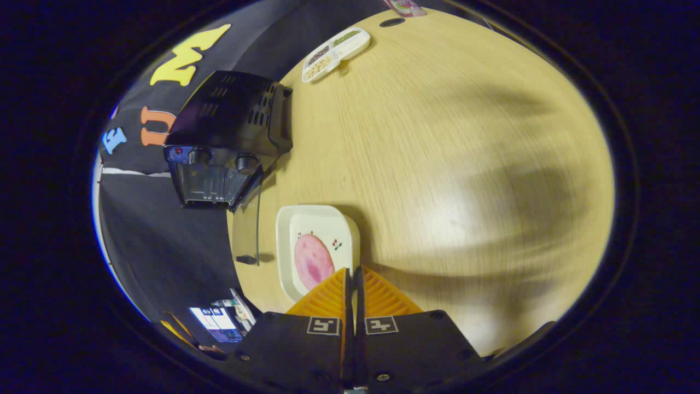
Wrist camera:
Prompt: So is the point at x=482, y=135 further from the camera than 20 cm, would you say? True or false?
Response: False.

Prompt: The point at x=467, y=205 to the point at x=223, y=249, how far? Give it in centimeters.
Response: Roughly 141.6 cm in a straight line.

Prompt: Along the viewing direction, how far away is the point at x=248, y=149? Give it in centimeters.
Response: The camera is 20.4 cm from the point at x=248, y=149.

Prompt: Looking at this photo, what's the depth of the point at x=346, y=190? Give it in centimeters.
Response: 18.1 cm.

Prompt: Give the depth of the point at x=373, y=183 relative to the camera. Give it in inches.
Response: It's 6.2 in away.

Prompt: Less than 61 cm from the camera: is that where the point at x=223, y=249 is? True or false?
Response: False.

